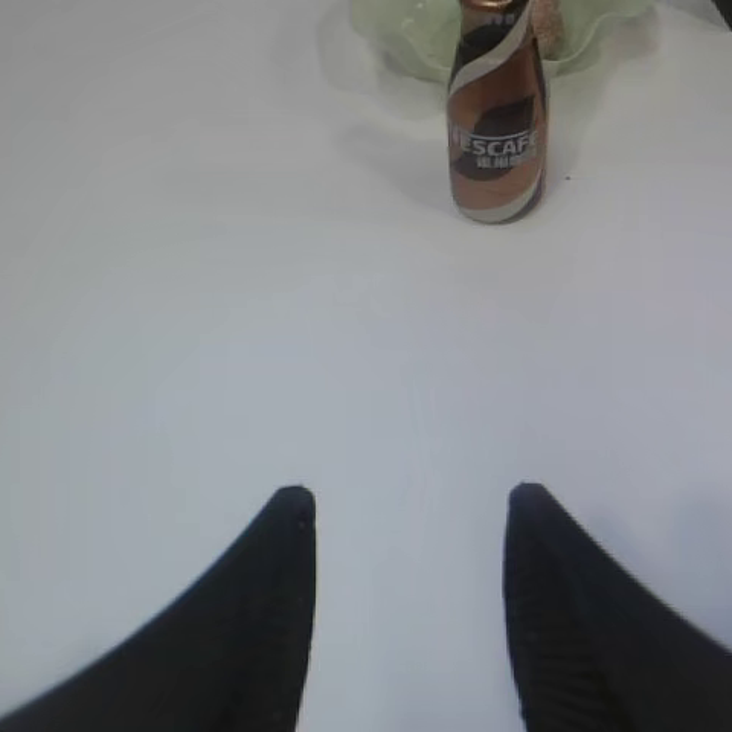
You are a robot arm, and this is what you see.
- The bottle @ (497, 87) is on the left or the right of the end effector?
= right
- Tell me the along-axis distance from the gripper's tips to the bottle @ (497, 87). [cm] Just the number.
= 30.4
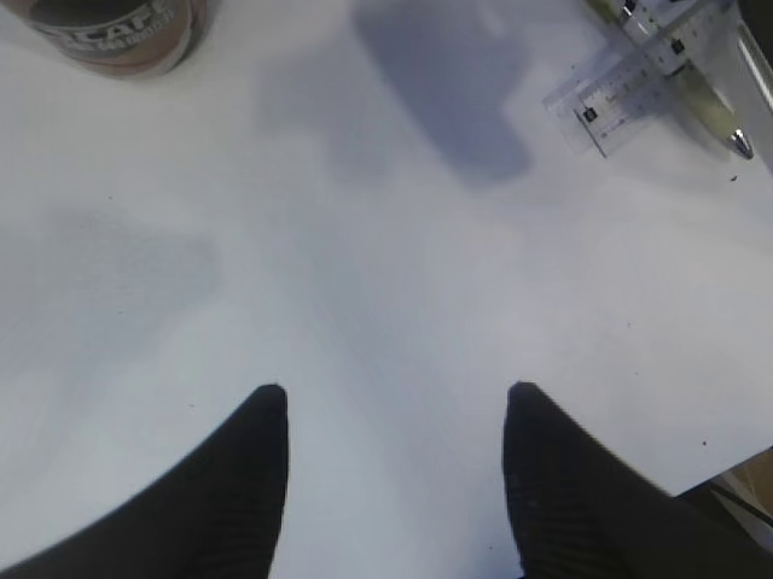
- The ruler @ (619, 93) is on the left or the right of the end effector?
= right
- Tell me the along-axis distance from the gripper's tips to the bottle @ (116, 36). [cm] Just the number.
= 9.6
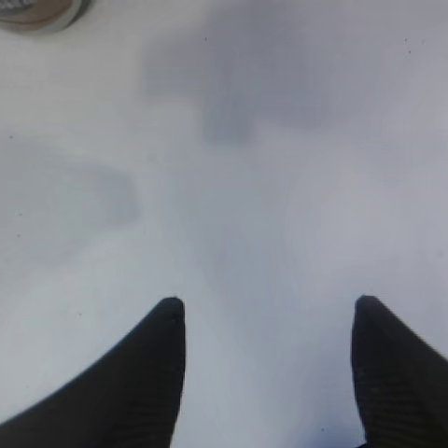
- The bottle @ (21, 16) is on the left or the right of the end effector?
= left
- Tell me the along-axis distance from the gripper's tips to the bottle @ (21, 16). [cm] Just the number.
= 8.2
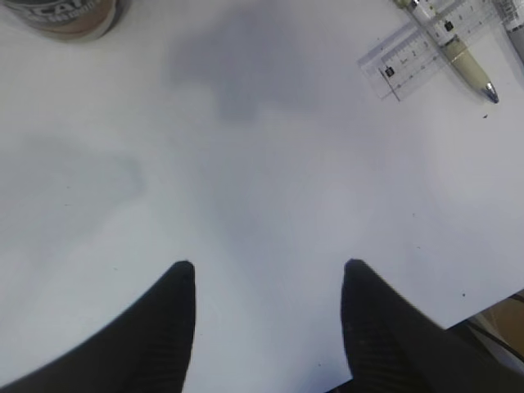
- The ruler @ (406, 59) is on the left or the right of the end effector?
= right
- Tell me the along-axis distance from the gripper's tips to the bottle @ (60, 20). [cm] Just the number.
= 10.0
